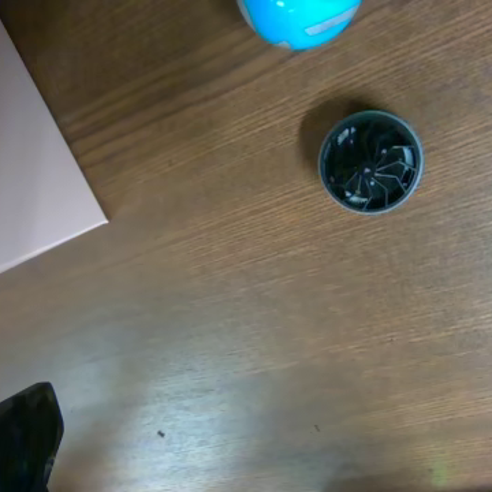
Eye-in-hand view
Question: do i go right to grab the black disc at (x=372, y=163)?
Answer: yes

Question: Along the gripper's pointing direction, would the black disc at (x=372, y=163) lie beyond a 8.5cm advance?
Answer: yes

